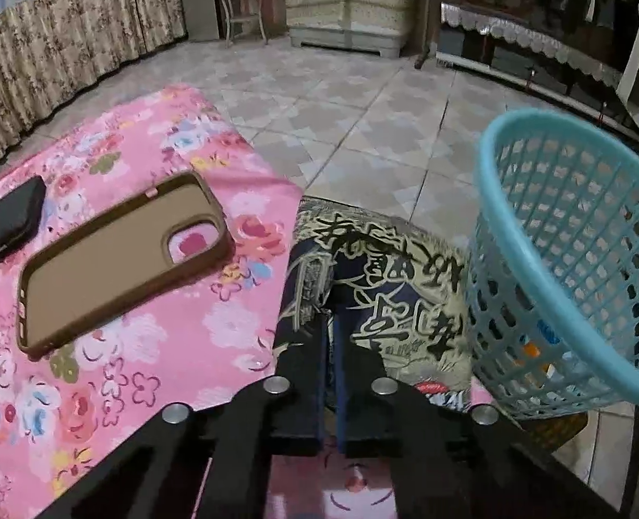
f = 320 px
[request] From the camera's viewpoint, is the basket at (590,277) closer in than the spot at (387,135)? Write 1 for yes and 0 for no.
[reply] 1
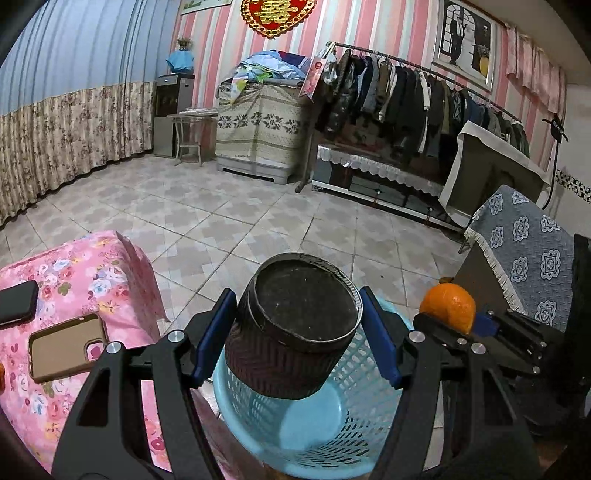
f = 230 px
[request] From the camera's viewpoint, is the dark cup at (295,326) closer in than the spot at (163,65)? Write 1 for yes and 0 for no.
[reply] 1
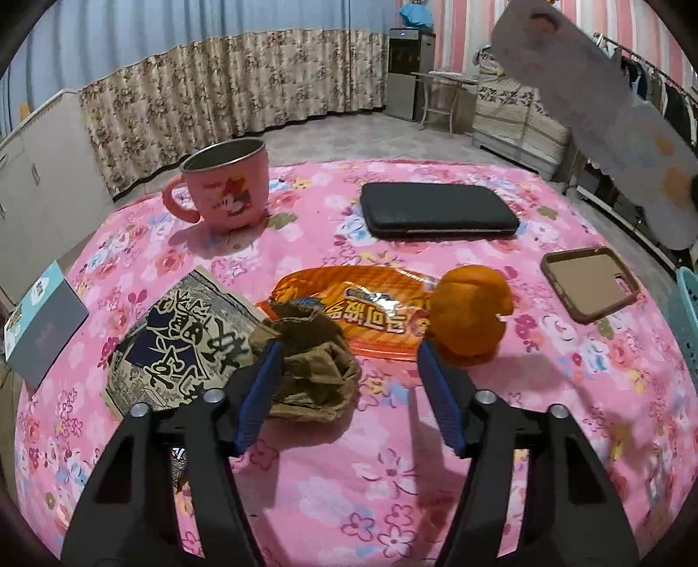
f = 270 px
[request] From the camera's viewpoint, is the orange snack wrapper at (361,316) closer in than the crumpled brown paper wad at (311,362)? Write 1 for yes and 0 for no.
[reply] 0
